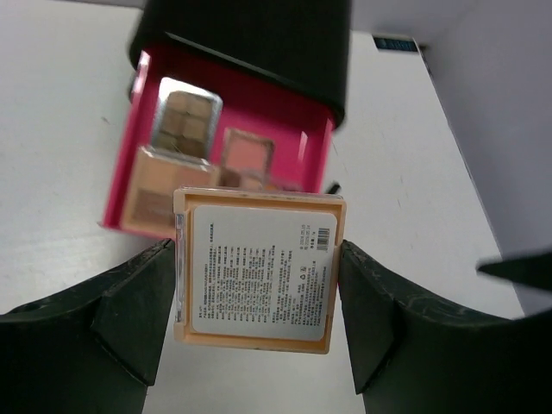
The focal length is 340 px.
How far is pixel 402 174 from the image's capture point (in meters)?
0.555

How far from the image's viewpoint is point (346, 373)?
0.419 m

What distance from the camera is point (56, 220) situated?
1.149 feet

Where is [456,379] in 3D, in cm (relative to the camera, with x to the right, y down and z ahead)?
(3.2, 2.9, 5.7)

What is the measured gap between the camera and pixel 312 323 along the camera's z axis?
0.149 meters

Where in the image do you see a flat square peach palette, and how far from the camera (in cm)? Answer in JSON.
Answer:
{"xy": [260, 294], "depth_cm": 14.7}

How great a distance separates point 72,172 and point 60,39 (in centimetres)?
17.3

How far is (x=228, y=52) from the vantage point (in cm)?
26.5

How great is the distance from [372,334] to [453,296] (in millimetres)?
502

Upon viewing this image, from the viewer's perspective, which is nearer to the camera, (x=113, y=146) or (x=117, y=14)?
(x=113, y=146)

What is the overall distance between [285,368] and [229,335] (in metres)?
0.277

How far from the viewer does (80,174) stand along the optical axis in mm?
372

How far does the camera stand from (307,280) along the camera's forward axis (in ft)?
0.477

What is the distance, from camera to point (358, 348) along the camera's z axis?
112mm

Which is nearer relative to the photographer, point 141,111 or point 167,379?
point 141,111

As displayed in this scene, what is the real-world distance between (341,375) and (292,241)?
0.344 m

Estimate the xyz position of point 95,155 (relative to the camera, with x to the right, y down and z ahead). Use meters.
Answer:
(-0.198, -0.062, 0.383)

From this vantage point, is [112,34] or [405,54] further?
[405,54]
